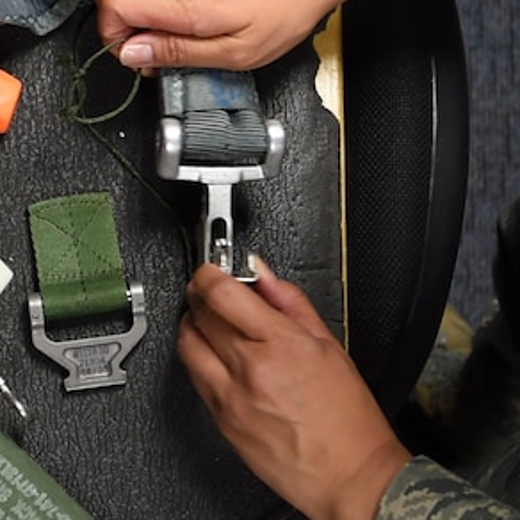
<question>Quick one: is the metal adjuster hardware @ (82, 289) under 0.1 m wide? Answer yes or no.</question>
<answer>yes</answer>
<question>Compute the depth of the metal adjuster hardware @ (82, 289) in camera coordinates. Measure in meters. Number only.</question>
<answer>1.065</answer>
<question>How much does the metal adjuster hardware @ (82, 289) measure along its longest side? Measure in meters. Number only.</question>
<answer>0.091</answer>
